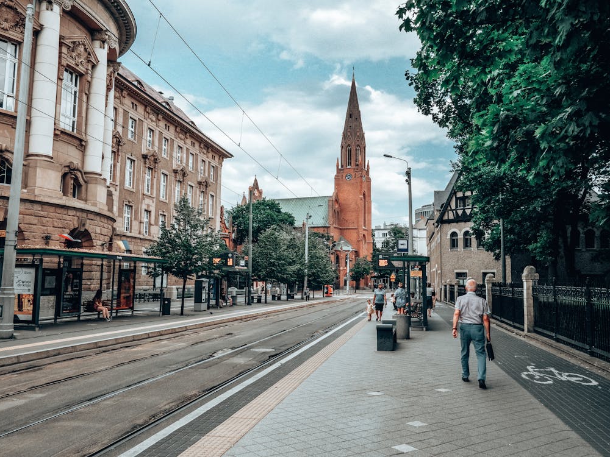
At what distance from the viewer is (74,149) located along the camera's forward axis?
1002 inches

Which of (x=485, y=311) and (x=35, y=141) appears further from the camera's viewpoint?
(x=35, y=141)

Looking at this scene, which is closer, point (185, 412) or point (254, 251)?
point (185, 412)

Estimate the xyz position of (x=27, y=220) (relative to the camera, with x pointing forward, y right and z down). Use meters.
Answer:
(21.75, -12.30, -0.36)

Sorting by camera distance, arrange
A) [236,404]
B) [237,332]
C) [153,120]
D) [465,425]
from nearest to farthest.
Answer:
1. [465,425]
2. [236,404]
3. [237,332]
4. [153,120]

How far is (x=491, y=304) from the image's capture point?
23.9m

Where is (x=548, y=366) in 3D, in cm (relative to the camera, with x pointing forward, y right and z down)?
(977, 478, 271)

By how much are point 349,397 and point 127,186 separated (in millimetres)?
35341

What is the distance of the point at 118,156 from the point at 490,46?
33.7 metres

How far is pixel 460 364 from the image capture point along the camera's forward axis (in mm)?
9720

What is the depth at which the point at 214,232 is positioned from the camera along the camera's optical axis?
30.5 metres

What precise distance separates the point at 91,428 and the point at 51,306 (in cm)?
1379

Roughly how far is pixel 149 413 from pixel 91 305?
15717 mm

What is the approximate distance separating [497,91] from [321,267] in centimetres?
4771

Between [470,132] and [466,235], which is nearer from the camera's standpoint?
[470,132]

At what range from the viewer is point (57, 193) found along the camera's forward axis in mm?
23238

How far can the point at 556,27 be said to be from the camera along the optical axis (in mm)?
5746

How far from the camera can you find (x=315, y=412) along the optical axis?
599cm

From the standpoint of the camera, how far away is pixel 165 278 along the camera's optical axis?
134 ft

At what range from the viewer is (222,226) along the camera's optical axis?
70.2 m

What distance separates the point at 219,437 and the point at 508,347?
32.9 ft

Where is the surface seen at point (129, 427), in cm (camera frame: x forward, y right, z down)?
(557, -199, 225)

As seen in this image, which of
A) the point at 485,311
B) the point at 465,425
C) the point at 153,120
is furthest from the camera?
the point at 153,120
